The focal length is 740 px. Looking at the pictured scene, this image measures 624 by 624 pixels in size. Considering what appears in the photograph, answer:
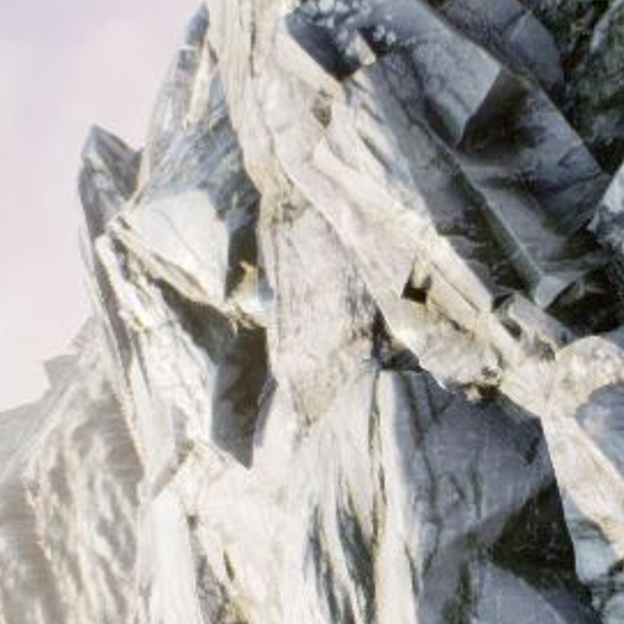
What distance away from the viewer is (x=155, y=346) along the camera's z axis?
44.8 feet

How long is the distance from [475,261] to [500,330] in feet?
1.96

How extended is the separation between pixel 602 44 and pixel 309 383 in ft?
17.7

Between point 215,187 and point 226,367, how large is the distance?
2.65m

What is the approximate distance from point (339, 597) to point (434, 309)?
3371 mm

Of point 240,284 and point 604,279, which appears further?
point 240,284

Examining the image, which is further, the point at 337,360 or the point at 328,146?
the point at 337,360

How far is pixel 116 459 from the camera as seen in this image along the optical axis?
3110 cm

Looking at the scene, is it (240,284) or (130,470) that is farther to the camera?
(130,470)

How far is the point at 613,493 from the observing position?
501 cm

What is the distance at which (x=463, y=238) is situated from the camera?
5894 mm

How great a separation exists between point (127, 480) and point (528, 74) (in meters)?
25.9

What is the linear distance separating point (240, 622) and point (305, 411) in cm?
568

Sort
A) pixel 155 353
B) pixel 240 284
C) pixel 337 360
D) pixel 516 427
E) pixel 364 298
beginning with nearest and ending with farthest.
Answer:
pixel 516 427, pixel 364 298, pixel 337 360, pixel 240 284, pixel 155 353

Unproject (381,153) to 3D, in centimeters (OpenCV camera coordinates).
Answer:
(59, -120, 611)

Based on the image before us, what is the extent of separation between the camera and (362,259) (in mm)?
6792

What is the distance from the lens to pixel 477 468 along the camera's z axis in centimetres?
652

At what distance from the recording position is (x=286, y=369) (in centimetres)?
1014

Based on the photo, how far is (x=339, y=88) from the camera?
666cm

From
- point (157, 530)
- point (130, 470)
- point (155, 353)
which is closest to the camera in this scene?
point (155, 353)

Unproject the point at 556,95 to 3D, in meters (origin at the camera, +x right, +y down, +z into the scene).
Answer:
(2.06, -1.75, 6.32)

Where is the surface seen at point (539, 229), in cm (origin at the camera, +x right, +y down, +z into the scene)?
(182, -63, 582)

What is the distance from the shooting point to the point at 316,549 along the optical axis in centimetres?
839
